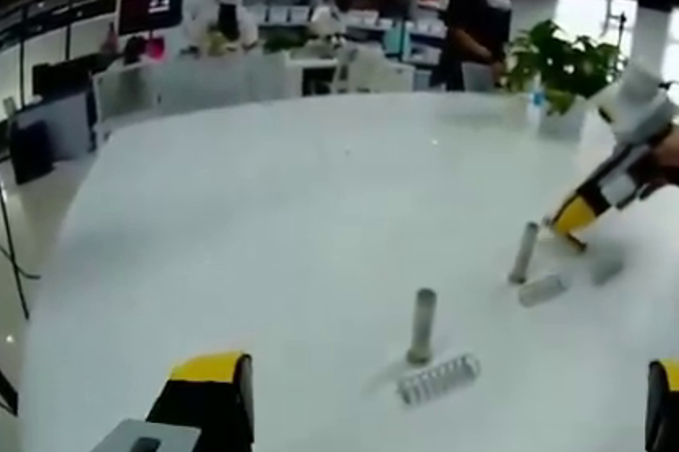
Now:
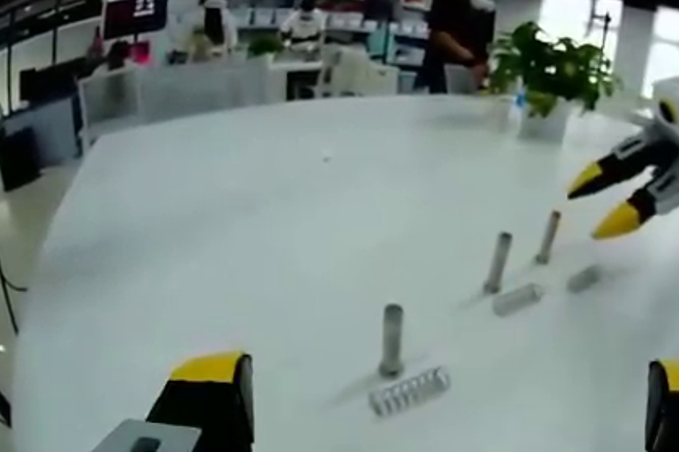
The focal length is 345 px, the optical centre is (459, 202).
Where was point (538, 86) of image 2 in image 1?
[556, 84]
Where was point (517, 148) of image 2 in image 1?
[536, 144]
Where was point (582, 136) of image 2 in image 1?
[600, 134]
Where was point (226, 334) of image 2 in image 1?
[247, 321]
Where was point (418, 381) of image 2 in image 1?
[447, 368]
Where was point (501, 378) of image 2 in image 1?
[528, 366]
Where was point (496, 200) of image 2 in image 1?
[517, 194]
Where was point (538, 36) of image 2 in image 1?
[556, 34]
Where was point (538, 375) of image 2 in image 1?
[564, 363]
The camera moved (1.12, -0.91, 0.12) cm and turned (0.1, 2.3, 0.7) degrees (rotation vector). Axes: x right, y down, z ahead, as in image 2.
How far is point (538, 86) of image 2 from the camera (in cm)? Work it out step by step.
In image 1: (556, 84)
Lens distortion: too large to triangulate
Depth ≈ 90.6 cm
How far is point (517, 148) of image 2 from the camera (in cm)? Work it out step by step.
In image 1: (536, 144)
Lens distortion: small
Without the rotation = (536, 144) rotated by (-0.1, -2.3, -0.7) degrees = (521, 144)
Parallax in x = 521 − 517 = 4 px, too small to triangulate
Depth ≈ 80.1 cm
